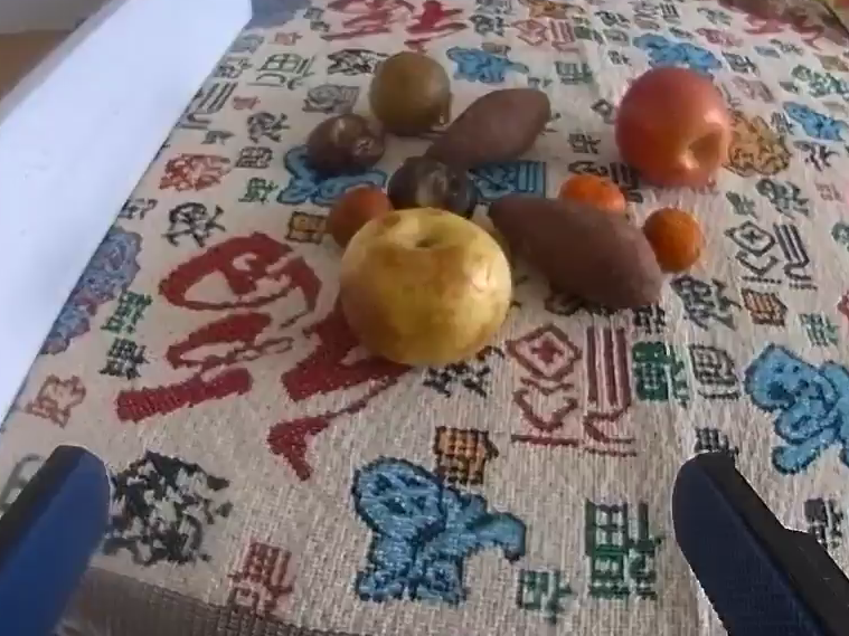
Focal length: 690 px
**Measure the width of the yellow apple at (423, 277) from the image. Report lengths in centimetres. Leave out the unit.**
6.4

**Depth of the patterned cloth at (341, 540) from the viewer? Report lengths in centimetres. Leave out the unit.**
21.8

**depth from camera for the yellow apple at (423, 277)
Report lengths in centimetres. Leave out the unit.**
24.7

